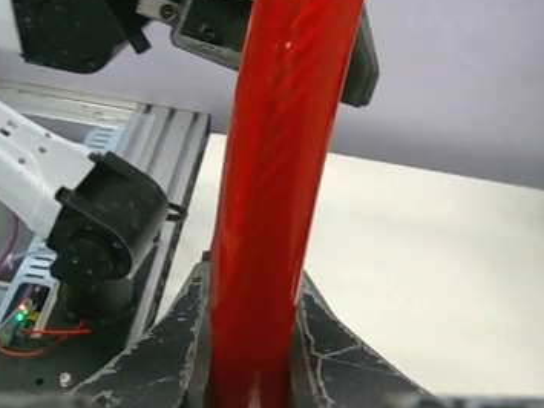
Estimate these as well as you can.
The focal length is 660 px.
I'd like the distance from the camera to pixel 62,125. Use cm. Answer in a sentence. Pixel 62,125 sits about 77.0 cm away.
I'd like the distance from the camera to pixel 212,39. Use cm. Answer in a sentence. Pixel 212,39 sits about 25.1 cm away.
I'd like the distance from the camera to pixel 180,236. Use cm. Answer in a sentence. Pixel 180,236 sits about 66.9 cm away.
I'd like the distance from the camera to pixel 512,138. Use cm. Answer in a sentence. Pixel 512,138 sits about 80.2 cm away.
